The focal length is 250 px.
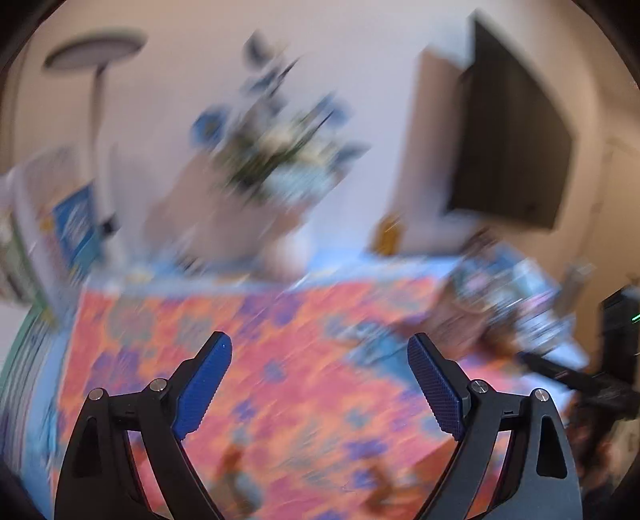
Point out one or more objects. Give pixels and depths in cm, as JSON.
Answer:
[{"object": "black TV", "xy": [508, 152], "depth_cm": 45.8}, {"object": "orange floral cloth", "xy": [280, 384], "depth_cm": 28.4}]

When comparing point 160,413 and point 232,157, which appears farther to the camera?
point 232,157

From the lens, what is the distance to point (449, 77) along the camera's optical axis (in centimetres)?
39.8

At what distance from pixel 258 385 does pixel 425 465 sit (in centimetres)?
23.1

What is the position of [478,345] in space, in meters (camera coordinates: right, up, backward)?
(0.296, -0.144, -0.366)

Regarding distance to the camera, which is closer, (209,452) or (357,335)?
(209,452)

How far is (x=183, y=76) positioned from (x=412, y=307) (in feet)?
1.974

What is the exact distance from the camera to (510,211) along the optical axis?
0.574 metres

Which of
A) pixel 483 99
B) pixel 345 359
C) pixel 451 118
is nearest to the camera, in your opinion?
pixel 345 359

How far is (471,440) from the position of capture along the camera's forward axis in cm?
4.4

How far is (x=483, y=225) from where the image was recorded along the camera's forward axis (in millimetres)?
711

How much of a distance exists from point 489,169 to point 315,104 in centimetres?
44.3

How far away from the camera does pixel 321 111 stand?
384mm

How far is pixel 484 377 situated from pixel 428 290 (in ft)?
0.765

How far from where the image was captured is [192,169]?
0.387 meters

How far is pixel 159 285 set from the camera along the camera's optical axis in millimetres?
385

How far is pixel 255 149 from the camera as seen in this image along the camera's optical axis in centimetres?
34.6

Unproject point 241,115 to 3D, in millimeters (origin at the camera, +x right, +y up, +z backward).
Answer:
(-133, 264, -356)
